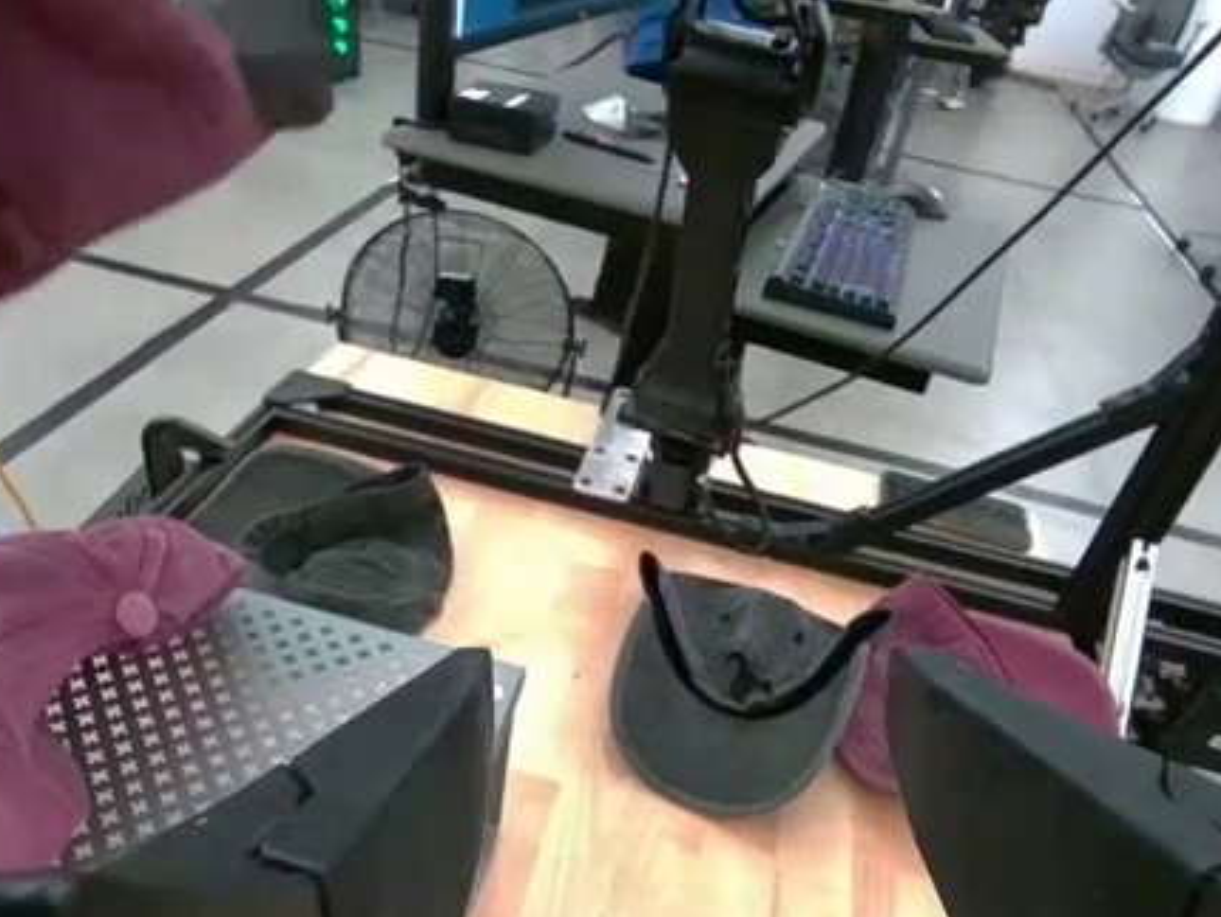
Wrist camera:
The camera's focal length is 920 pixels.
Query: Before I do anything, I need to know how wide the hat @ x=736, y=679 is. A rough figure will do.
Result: approx. 154 mm
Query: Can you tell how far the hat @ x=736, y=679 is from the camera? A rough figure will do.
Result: approx. 659 mm
